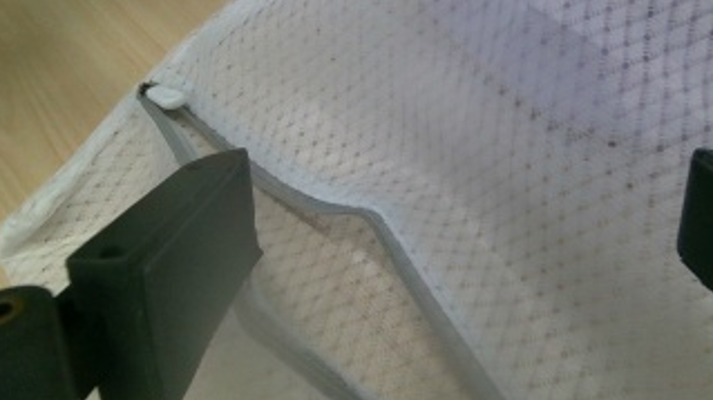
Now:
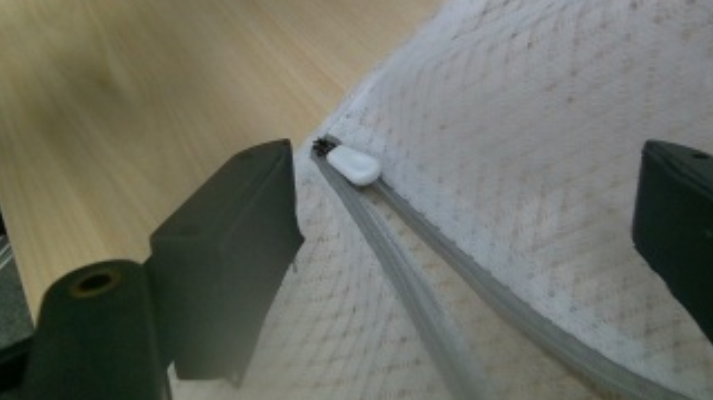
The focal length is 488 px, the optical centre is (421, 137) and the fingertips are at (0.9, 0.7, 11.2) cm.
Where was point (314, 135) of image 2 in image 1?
[141, 81]
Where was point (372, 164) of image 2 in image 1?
[178, 94]
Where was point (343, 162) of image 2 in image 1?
[157, 94]
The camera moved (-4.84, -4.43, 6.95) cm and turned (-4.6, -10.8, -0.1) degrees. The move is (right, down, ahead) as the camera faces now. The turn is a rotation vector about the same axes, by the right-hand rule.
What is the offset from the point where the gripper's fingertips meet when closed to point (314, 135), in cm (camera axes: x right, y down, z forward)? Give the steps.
Same point in image 1: (141, 81)
Lens distortion: small
Corrected for the turn = (141, 81) rotated by (4.6, 10.8, 0.1) degrees = (250, 47)
Shift in y = 47 − 135 = -88 px
Pixels from centre = 47 − 137 = -90 px
Depth = (focal length × move down − pixels from centre × move ahead) ÷ shift = (488 × (-4.43) − (-90) × 6.95) ÷ (-88) = (-2161.84 − (-625.5)) ÷ (-88) = -1536.34 ÷ (-88) = 17.5 cm
Right of the camera = (x − centre x) × depth ÷ focal length = (314 − 421) × 17.5 ÷ 488 = -3.8 cm
Down from the camera = (y − centre y) × depth ÷ focal length = (135 − 137) × 17.5 ÷ 488 = -0.1 cm
Offset = (right, down, depth) − fingertips = (-3.8, -0.1, 17.5) − (0.9, 0.7, 11.2) = (-4.7, -0.8, 6.3) cm
Between the fingers? no
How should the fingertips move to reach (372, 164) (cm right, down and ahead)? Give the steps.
Same point in image 1: (178, 94)
Lens distortion: small
Corrected for the turn = (178, 94) rotated by (4.6, 10.8, 0.1) degrees = (282, 58)
Shift in y = 58 − 164 = -106 px
Pixels from centre = 58 − 137 = -79 px
Depth = (focal length × move down − pixels from centre × move ahead) ÷ shift = (488 × (-4.43) − (-79) × 6.95) ÷ (-106) = (-2161.84 − (-549.05)) ÷ (-106) = -1612.79 ÷ (-106) = 15.2 cm
Right of the camera = (x − centre x) × depth ÷ focal length = (372 − 421) × 15.2 ÷ 488 = -1.5 cm
Down from the camera = (y − centre y) × depth ÷ focal length = (164 − 137) × 15.2 ÷ 488 = 0.8 cm
Offset = (right, down, depth) − fingertips = (-1.5, 0.8, 15.2) − (0.9, 0.7, 11.2) = (-2.4, 0.1, 4.0) cm
Between the fingers? no
